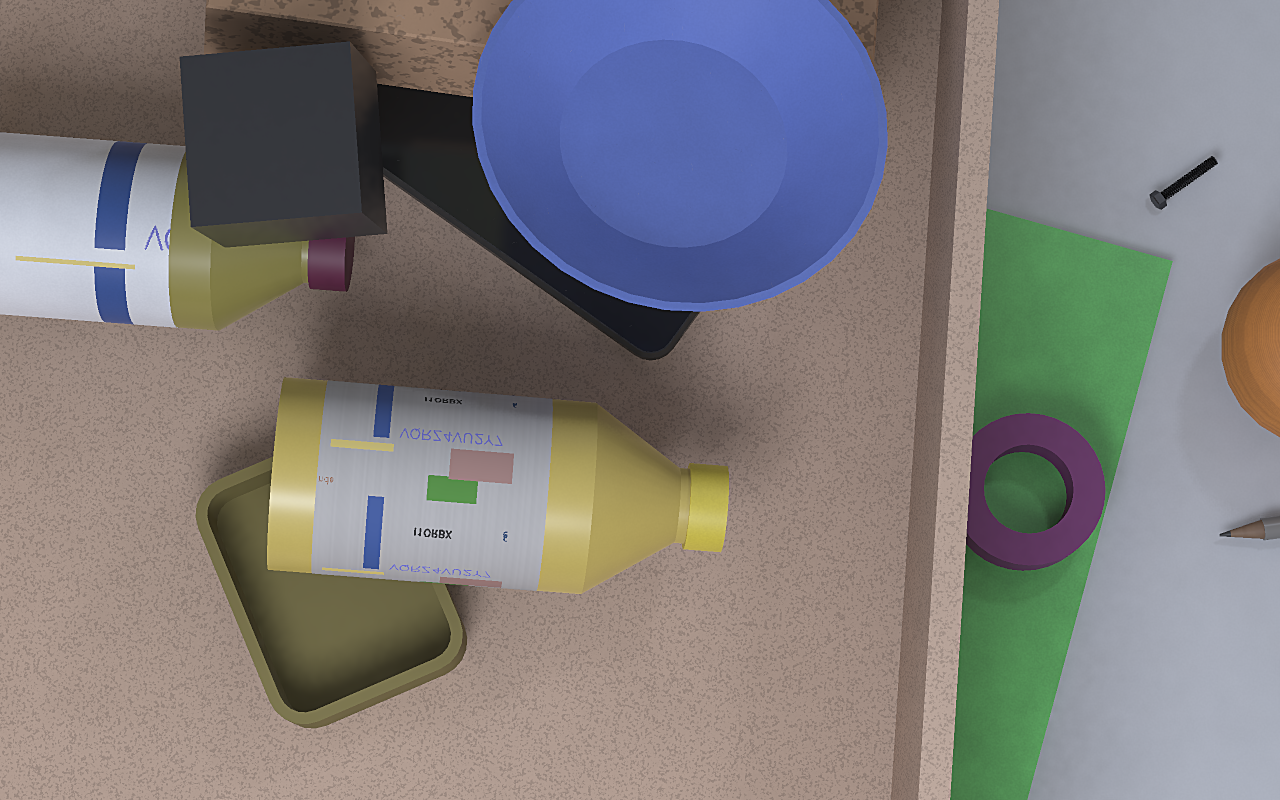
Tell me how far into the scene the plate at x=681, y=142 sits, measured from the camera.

about 106.9 centimeters

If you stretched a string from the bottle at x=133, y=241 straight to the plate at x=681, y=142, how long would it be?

about 19.4 centimeters

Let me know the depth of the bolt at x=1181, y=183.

about 116.1 centimeters

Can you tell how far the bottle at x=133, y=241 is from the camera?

about 109.2 centimeters

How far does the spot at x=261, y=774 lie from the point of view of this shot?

about 112.7 centimeters

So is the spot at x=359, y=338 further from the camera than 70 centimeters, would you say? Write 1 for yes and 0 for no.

1

